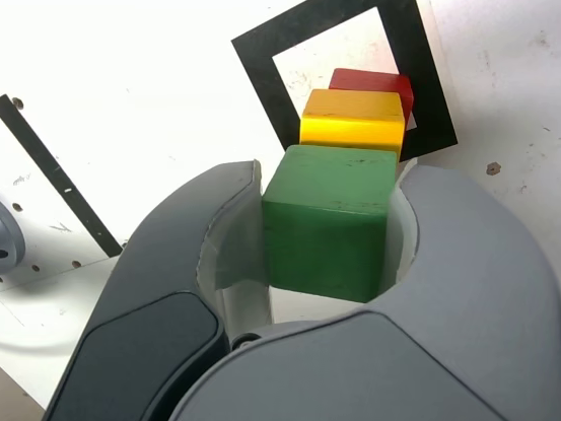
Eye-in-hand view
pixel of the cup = not in this picture
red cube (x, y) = (374, 83)
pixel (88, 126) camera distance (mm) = 274
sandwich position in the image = sandwich not visible
